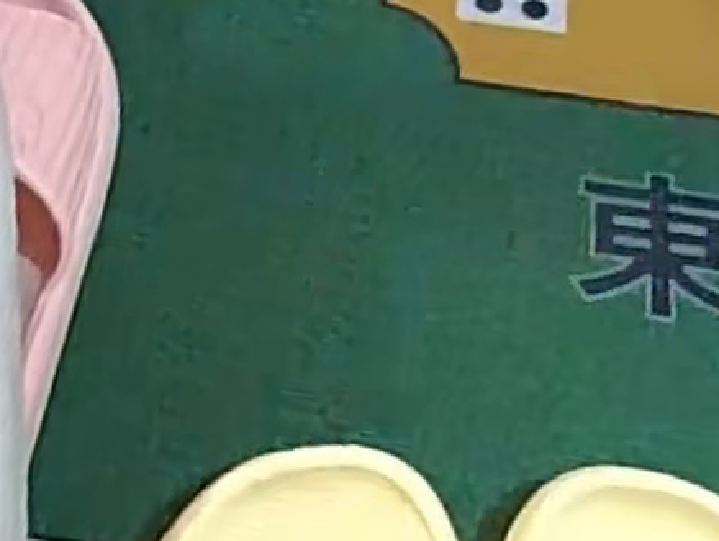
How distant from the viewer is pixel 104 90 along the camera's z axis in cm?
46.6

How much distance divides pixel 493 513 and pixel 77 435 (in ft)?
0.437

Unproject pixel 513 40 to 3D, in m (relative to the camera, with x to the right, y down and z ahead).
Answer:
(0.061, -0.091, 0.517)

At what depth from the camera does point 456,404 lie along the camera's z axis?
0.434m

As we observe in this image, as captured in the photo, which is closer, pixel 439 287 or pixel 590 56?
pixel 439 287

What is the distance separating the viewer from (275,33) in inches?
19.82

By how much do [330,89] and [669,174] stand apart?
0.130 metres

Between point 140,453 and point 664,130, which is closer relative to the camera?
point 140,453

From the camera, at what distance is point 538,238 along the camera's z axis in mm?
471

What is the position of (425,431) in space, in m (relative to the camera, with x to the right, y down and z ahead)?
(0.021, 0.052, 0.426)

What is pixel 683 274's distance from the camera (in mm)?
467

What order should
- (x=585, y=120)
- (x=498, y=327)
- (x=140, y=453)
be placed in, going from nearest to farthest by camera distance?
(x=140, y=453)
(x=498, y=327)
(x=585, y=120)

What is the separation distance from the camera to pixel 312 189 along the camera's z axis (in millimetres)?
467

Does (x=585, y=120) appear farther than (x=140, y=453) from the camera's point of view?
Yes

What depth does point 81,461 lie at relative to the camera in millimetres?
403

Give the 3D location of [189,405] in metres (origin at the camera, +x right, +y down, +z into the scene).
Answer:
(-0.055, 0.044, 0.416)

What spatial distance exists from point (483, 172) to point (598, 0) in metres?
0.103

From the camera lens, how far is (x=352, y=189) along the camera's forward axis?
469 mm

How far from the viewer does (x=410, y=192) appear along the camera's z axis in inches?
18.59

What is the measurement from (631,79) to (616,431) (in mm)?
151

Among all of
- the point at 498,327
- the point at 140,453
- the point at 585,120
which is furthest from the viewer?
the point at 585,120

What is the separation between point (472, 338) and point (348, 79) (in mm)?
116

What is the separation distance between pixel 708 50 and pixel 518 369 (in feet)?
0.554
